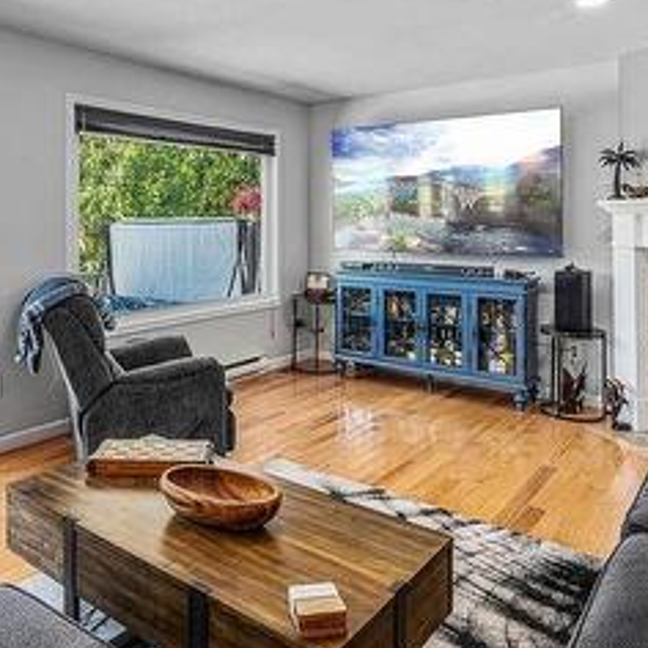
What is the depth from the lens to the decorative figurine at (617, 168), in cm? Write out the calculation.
Edge pixels: (620, 141), (620, 198)
Physical size across the view ≈ 33.4 cm
Size in the image = 198 - 141 = 57 px
Focal length ≈ 670 px
Depth = focal length · physical size / size in the image = 670 · 33.4 / 57 = 392.6 cm
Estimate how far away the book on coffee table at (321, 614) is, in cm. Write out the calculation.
Edge pixels: (287, 610), (347, 610)
Physical size across the view ≈ 11.6 cm
Size in the image = 347 - 287 = 60 px
Depth = focal length · physical size / size in the image = 670 · 11.6 / 60 = 129.5 cm
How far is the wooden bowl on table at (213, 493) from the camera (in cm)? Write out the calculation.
Edge pixels: (159, 483), (280, 506)
Physical size across the view ≈ 32.4 cm
Size in the image = √((280 - 159)² + (506 - 483)²) = 123 px
Depth = focal length · physical size / size in the image = 670 · 32.4 / 123 = 176.5 cm
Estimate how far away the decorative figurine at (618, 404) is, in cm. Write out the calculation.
Edge pixels: (613, 377), (618, 430)
Physical size across the view ≈ 30.8 cm
Size in the image = √((618 - 613)² + (430 - 377)²) = 53 px
Depth = focal length · physical size / size in the image = 670 · 30.8 / 53 = 389.4 cm
